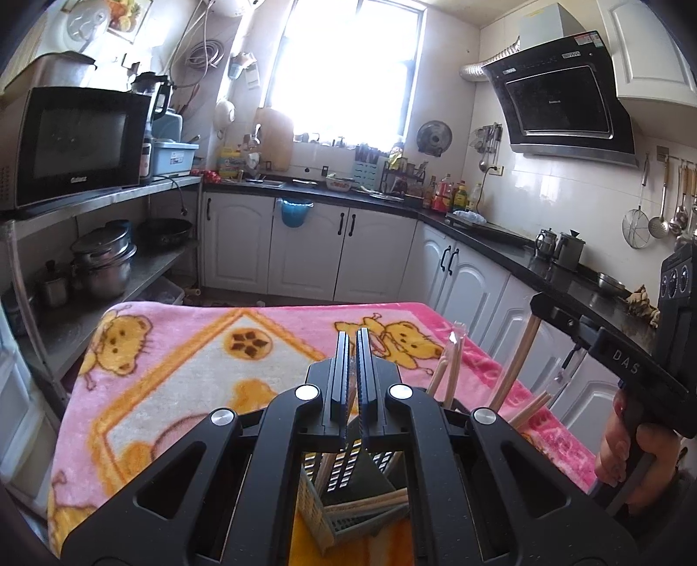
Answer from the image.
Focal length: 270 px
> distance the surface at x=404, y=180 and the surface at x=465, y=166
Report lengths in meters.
Approximately 0.57 m.
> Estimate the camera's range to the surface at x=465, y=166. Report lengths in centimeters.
Approximately 188 cm.
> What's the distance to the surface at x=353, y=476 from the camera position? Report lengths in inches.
Approximately 8 in.
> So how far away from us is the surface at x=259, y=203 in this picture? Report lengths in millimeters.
Approximately 1350 mm.
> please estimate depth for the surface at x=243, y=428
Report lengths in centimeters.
Approximately 7 cm.
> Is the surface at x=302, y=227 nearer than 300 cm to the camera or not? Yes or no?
Yes.
